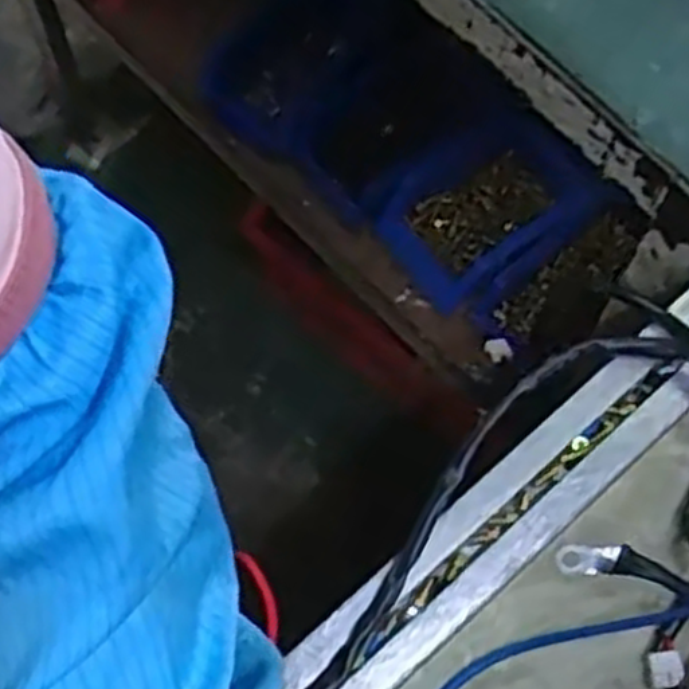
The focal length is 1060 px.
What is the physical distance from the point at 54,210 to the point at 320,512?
3.257 ft

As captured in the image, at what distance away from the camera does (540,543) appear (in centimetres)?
46.0

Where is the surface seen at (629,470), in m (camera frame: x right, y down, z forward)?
(0.130, 0.058, 0.477)

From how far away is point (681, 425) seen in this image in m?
0.48

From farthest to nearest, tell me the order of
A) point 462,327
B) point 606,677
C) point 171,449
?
point 462,327 > point 606,677 > point 171,449

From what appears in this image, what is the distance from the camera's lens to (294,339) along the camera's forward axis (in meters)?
1.22

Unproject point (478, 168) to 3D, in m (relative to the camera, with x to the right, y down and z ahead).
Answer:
(0.120, -0.155, 0.950)

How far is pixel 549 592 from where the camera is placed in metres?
0.45

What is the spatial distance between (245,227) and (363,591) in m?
0.80

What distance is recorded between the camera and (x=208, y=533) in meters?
0.33

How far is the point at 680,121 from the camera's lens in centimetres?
52.7

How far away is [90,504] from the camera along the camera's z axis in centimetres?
27.9

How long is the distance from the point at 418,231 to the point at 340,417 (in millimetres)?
351

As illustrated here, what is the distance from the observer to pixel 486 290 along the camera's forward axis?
903 millimetres

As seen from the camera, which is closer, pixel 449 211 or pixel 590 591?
pixel 590 591

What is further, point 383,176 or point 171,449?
point 383,176

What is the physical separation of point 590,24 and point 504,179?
1.293ft

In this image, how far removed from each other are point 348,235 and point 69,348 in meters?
0.68

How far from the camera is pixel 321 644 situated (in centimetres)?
43.6

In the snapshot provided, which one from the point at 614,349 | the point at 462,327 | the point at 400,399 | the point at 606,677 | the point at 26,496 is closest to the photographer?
the point at 26,496

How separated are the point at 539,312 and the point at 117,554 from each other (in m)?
0.65

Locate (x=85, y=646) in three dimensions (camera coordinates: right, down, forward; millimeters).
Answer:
(-72, 84, 290)

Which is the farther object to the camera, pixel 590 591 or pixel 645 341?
pixel 645 341
